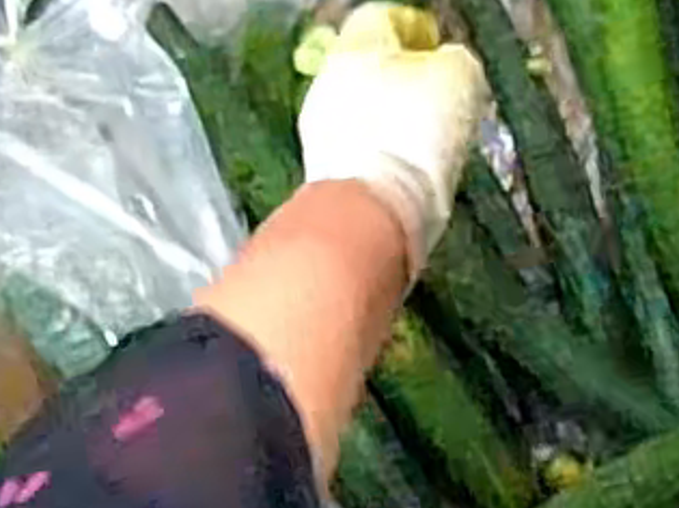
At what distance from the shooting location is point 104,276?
2.085 feet

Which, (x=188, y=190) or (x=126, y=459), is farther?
(x=188, y=190)

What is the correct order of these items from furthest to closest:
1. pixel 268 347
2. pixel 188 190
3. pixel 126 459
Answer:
1. pixel 188 190
2. pixel 268 347
3. pixel 126 459

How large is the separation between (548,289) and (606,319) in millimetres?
35

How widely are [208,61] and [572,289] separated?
22.0cm

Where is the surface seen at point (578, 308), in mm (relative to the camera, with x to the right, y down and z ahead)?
(121, 28, 663)

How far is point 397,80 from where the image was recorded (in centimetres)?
52.6

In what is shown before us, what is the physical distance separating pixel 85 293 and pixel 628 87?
0.285 m

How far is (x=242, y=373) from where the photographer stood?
0.402 meters

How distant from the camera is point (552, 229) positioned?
67.8cm

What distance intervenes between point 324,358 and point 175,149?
24.2 centimetres

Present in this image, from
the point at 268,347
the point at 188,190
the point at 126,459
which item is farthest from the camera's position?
the point at 188,190

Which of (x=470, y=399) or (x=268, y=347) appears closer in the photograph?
(x=268, y=347)

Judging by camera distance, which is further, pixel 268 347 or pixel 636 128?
pixel 636 128

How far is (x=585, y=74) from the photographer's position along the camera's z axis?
72.3cm

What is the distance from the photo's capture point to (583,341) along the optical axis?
0.655 m

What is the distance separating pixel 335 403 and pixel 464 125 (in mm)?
141

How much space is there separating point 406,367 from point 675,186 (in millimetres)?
161

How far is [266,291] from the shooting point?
0.429 meters

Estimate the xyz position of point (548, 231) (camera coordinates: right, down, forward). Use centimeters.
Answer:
(10.8, -1.2, 67.9)

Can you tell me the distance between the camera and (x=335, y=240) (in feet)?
1.496

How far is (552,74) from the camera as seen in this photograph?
73.9 cm

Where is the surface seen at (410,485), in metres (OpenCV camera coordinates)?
(0.034, 0.108, 0.622)
